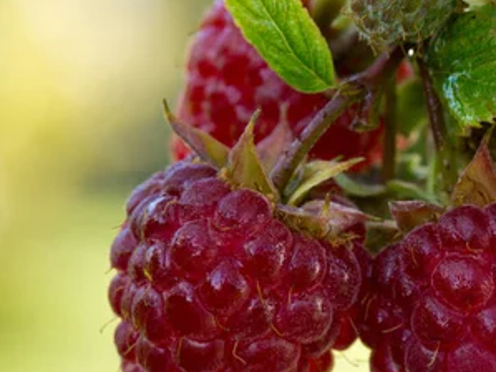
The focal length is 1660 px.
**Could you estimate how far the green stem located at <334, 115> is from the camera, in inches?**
5.3 inches

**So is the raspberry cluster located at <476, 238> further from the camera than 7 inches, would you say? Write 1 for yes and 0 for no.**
0

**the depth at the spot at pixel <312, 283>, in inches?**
5.2 inches

